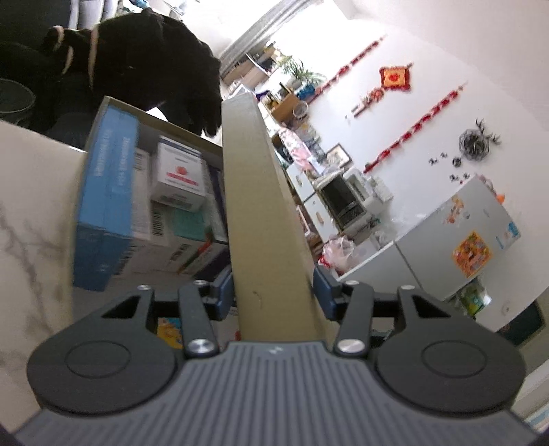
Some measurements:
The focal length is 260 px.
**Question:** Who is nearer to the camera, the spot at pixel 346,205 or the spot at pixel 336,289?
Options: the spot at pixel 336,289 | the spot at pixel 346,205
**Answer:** the spot at pixel 336,289

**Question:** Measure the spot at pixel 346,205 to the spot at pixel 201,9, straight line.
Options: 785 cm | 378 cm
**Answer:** 378 cm

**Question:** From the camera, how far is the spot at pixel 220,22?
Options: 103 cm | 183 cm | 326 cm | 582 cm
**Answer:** 326 cm

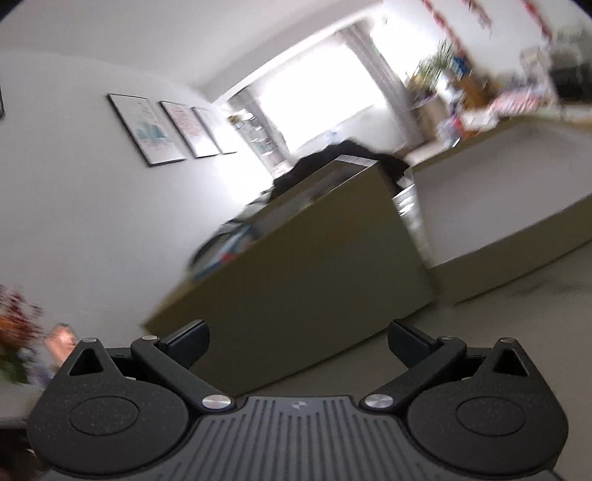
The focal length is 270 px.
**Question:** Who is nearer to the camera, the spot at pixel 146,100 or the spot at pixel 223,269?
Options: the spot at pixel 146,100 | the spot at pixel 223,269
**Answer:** the spot at pixel 223,269

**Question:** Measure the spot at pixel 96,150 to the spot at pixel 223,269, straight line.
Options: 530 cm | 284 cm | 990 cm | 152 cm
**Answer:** 152 cm

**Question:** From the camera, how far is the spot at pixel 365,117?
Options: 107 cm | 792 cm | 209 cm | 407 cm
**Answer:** 407 cm

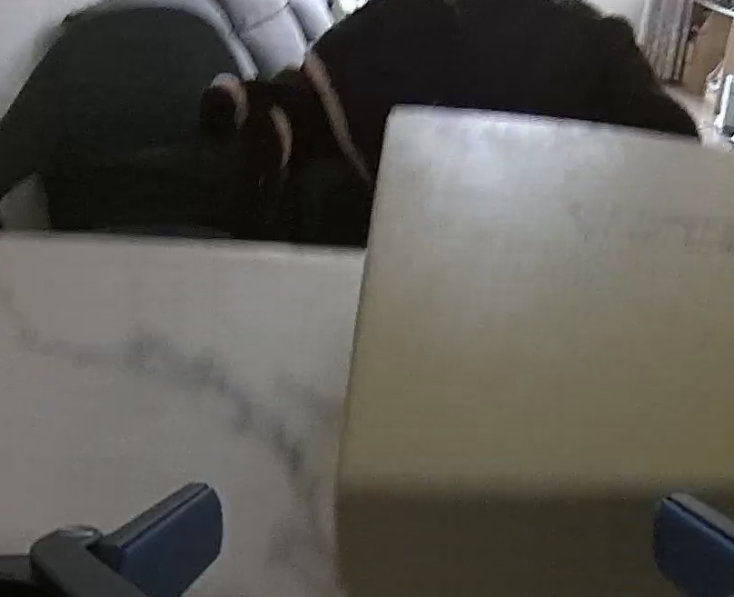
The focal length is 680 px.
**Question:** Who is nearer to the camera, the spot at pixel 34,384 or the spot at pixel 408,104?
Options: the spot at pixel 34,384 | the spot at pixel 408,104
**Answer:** the spot at pixel 34,384

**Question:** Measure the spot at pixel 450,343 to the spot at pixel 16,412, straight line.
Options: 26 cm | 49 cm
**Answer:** 26 cm

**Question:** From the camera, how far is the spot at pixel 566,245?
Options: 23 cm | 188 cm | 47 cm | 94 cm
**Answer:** 23 cm

